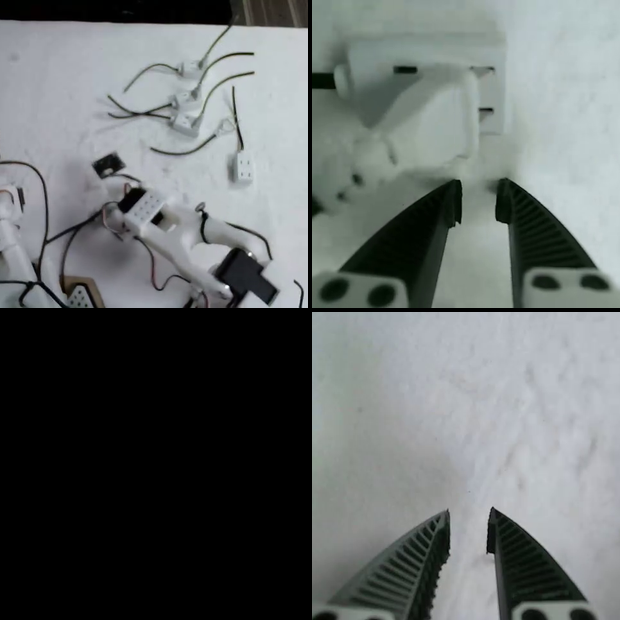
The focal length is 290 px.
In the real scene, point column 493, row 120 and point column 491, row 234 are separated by 6 cm, point to point.
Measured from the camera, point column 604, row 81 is 11 cm away.
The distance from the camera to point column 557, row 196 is 14 cm.
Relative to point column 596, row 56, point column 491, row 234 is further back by 4 cm.
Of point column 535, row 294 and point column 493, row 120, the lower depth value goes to point column 535, row 294.
